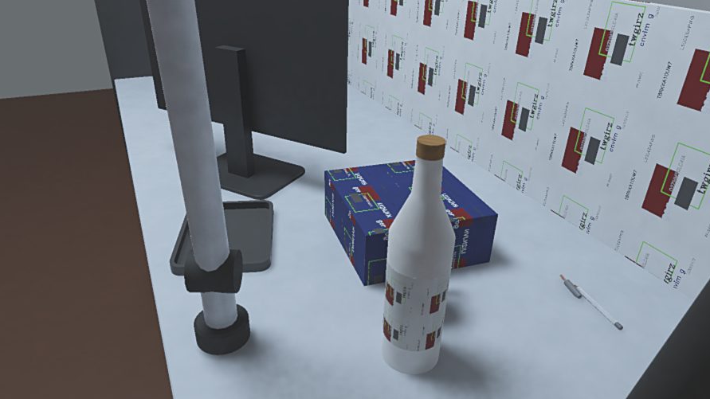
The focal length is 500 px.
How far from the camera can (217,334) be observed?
0.637 meters

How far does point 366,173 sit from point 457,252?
227mm

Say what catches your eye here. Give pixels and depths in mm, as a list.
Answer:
- monitor (269,81): 981 mm
- pencil (600,308): 741 mm
- bottle (418,267): 553 mm
- box (379,201): 829 mm

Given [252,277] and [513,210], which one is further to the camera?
[513,210]

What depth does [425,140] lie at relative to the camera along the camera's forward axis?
51.9cm

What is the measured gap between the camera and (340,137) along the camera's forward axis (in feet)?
3.126

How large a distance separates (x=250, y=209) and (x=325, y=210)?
149 millimetres

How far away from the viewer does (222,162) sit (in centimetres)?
115.6

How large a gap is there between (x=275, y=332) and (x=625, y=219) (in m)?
0.614

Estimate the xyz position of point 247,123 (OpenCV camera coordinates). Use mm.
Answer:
(-222, -158, 1037)

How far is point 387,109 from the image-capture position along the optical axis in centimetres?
154.6

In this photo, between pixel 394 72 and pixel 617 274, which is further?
pixel 394 72

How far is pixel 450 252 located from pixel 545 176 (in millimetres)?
534

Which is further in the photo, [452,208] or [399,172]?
[399,172]

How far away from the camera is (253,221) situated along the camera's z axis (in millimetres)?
943

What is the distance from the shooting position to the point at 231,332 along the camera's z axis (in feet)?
2.106

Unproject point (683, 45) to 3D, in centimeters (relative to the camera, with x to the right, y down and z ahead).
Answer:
(46.9, -22.0, 71.7)

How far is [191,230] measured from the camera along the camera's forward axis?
576 millimetres
